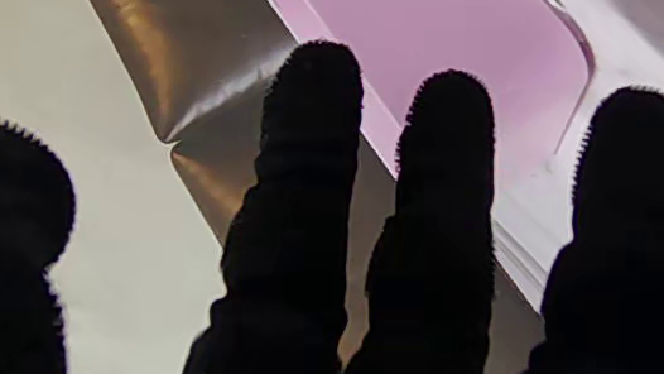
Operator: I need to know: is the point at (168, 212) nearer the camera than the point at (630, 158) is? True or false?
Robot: False.
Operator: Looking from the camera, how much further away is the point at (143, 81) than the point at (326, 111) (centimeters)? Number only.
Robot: 54.9
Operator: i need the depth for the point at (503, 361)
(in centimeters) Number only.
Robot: 54.8
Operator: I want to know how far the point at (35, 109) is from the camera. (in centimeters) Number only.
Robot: 68.6
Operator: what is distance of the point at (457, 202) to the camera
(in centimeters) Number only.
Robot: 12.0
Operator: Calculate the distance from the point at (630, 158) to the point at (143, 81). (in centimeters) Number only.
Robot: 61.7
